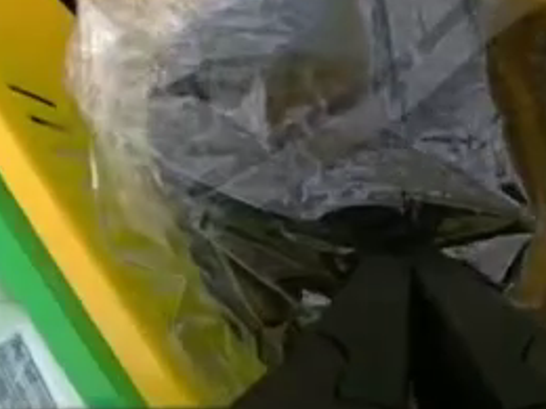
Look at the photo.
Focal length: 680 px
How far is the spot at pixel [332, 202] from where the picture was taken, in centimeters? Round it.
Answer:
around 10 centimeters
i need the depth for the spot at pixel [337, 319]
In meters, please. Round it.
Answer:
around 0.08 meters
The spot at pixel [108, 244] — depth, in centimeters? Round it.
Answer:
around 11 centimeters
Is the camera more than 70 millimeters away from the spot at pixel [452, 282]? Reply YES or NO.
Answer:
YES
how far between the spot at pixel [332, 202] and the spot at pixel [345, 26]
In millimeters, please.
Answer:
around 30 millimeters
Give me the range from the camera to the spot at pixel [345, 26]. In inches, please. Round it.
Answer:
around 4 inches
